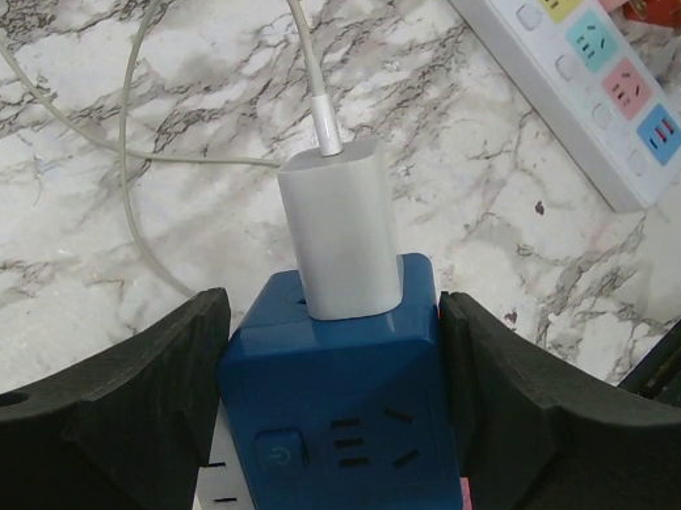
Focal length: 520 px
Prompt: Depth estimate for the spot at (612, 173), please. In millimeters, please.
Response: 346 millimeters.

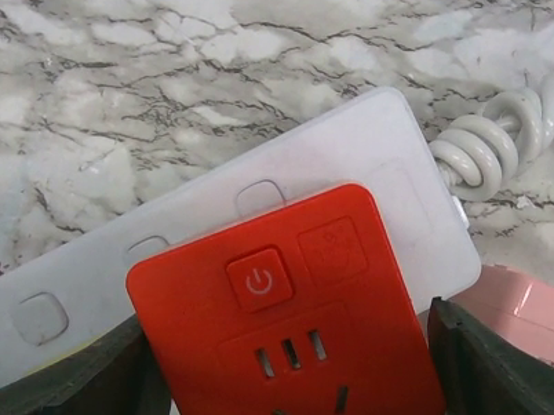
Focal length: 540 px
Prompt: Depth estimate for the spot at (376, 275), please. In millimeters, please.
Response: 118 millimeters.

